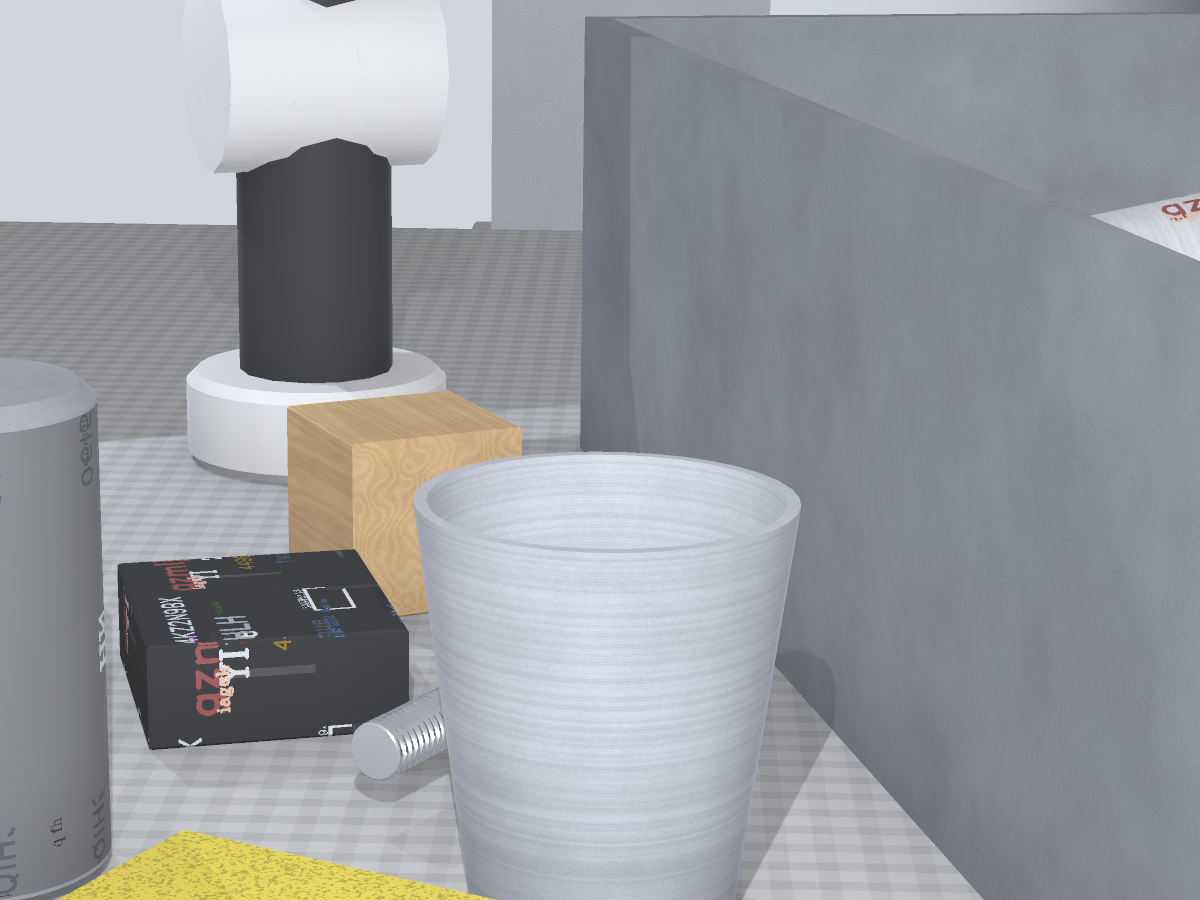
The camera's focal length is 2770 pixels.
(1) I want to know how far the box at pixel <259, 647> is from the camera.
Solution: About 76.2cm from the camera.
(2) At what distance from the camera does the cup at pixel <604, 666> appear?
Solution: Roughly 60.4cm.
(3) Can you tell how far the spot at pixel <1008, 159> is from the camera?
Solution: Estimated at 110.3cm.
(4) Of the two, the spot at pixel <726, 773> and the spot at pixel <1192, 571>, which is closest to the camera?
Solution: That would be the spot at pixel <1192, 571>.
(5) Tell me if the spot at pixel <738, 84> is nearer to the camera than 40cm.
Solution: No
(6) Could you work out the distance between the box at pixel <259, 647> and the cup at pixel <604, 666>?
Solution: Close to 18.5cm.
